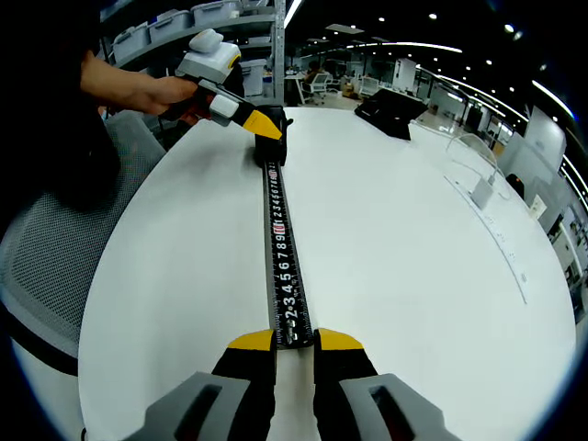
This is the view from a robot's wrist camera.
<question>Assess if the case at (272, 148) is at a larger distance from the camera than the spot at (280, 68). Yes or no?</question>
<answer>no</answer>
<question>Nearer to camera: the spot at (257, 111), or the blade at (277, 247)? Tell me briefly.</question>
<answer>The blade at (277, 247) sits closer.</answer>
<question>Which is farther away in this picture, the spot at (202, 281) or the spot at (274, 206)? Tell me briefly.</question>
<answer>That's the spot at (274, 206).</answer>
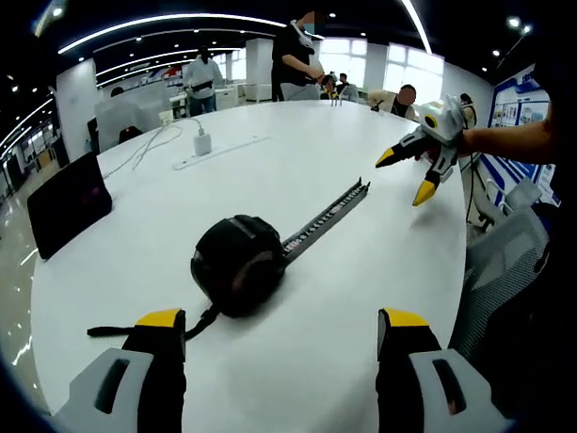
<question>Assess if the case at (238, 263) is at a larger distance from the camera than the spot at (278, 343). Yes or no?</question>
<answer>no</answer>
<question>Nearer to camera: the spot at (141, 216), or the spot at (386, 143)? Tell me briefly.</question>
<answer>The spot at (141, 216) sits closer.</answer>
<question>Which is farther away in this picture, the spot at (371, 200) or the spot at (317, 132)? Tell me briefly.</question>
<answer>That's the spot at (317, 132).</answer>
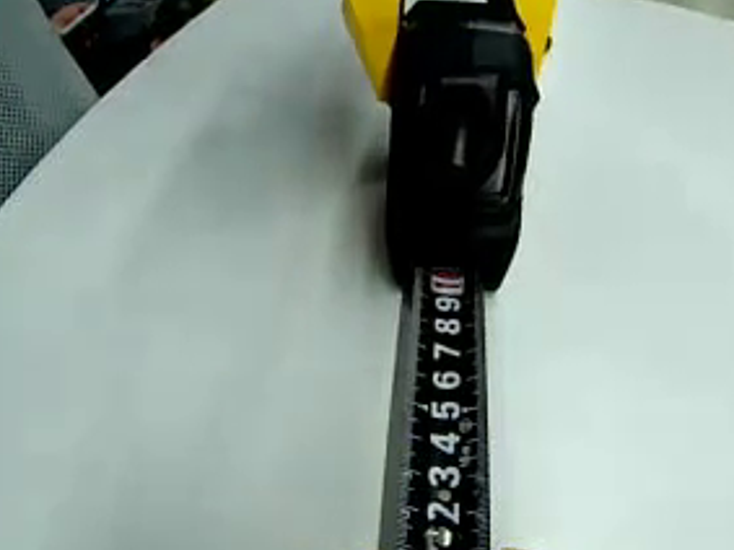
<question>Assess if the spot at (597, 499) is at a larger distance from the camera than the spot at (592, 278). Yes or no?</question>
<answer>no</answer>
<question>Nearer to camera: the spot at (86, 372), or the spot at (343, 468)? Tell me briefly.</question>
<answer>The spot at (343, 468) sits closer.</answer>
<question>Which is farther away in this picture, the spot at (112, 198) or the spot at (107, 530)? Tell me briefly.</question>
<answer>That's the spot at (112, 198).</answer>
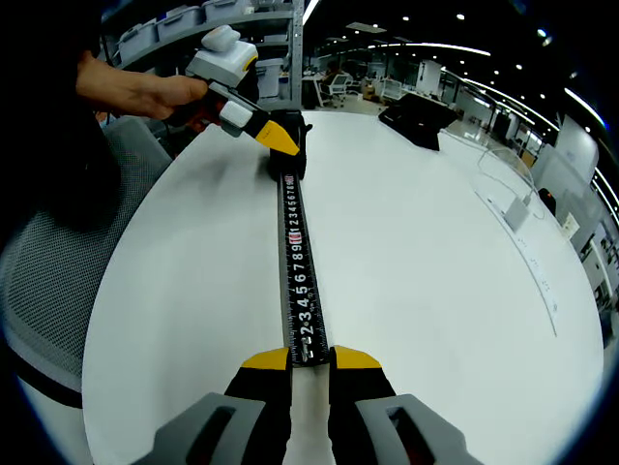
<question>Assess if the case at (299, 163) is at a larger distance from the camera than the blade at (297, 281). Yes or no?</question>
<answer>yes</answer>
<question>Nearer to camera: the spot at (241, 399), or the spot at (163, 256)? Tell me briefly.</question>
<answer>The spot at (241, 399) sits closer.</answer>
